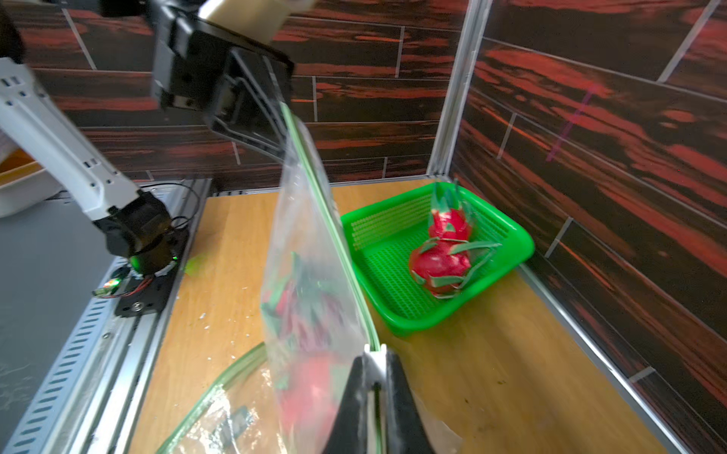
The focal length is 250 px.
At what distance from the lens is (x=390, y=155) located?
86.2 centimetres

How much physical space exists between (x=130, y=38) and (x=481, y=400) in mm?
920

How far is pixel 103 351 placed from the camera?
393mm

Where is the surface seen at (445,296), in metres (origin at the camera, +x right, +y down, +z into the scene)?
(0.146, 0.126, 0.479)

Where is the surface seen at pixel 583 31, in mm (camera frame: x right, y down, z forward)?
(367, -309, 433)

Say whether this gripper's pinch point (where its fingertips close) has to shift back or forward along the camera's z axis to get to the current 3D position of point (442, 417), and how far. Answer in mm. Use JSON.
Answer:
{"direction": "forward", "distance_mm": 272}

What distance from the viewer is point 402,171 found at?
913mm

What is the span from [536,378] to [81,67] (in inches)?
41.26

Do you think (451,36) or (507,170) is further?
(451,36)

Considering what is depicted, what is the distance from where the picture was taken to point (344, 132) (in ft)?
2.538

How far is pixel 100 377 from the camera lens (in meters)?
0.369

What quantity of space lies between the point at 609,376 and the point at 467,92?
2.271 feet

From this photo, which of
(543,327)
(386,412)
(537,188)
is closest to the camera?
(386,412)

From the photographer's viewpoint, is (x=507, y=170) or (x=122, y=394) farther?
(x=507, y=170)

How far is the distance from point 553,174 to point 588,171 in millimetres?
67

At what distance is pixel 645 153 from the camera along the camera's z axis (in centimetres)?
37.3

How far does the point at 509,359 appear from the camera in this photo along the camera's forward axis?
0.437 metres

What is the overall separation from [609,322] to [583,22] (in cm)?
48.9

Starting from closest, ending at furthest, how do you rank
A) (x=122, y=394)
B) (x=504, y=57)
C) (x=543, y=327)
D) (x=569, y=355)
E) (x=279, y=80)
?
(x=279, y=80) → (x=122, y=394) → (x=569, y=355) → (x=543, y=327) → (x=504, y=57)

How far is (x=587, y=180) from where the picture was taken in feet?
1.496

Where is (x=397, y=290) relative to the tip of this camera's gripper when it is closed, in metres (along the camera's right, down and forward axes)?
(0.059, 0.073, 0.422)

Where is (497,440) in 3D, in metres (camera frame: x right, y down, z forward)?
(0.180, 0.279, 0.353)

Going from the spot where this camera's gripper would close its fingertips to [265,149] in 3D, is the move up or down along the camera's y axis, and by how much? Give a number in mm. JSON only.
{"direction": "up", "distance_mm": 107}

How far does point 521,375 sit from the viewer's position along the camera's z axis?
42.0 cm

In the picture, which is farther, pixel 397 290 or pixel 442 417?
pixel 397 290

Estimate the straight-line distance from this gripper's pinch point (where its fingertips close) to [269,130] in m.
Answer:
0.182

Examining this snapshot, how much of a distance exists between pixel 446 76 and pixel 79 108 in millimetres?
919
